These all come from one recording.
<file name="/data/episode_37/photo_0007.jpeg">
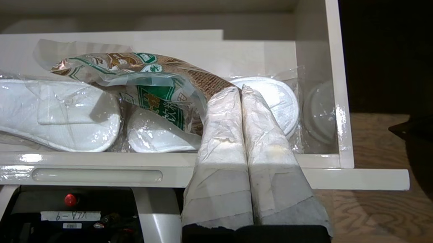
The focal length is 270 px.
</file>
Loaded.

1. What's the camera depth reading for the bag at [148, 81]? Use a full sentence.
Measured from the camera, the bag at [148, 81] is 0.275 meters away.
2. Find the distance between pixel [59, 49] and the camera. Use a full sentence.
The range from the camera to pixel [59, 49] is 0.479 meters.
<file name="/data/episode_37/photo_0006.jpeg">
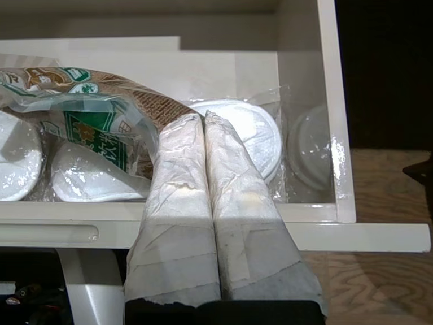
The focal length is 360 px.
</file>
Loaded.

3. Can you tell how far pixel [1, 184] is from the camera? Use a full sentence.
Seen from the camera, pixel [1, 184] lies at a depth of 0.385 meters.
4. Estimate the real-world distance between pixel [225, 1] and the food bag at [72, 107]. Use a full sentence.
The distance of pixel [225, 1] from the food bag at [72, 107] is about 0.281 meters.
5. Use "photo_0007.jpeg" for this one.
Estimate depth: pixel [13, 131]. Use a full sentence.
Pixel [13, 131] has a depth from the camera of 0.428 meters.
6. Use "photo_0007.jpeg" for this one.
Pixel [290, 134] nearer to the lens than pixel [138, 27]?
Yep
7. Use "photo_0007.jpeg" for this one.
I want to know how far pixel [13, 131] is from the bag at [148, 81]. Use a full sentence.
The distance of pixel [13, 131] from the bag at [148, 81] is about 0.302 meters.
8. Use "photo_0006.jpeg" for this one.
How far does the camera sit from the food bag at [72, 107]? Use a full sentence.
Judging by eye, the food bag at [72, 107] is 0.261 meters from the camera.
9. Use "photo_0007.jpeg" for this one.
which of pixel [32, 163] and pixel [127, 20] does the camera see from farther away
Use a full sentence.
Checking pixel [32, 163] against pixel [127, 20], the farther from the camera turns out to be pixel [127, 20].
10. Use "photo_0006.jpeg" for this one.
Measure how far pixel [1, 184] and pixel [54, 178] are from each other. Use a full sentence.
The estimated distance from pixel [54, 178] to pixel [1, 184] is 0.059 meters.
